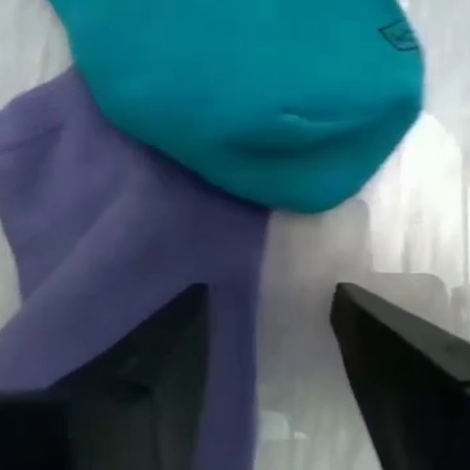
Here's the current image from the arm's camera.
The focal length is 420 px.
Would a gripper entering from the right border of the photo reach the purple sock at (118, 274) sooner than one entering from the left border?

no

To find the purple sock at (118, 274) in the image after spotting the teal sock at (248, 92), should I look right or left?

left

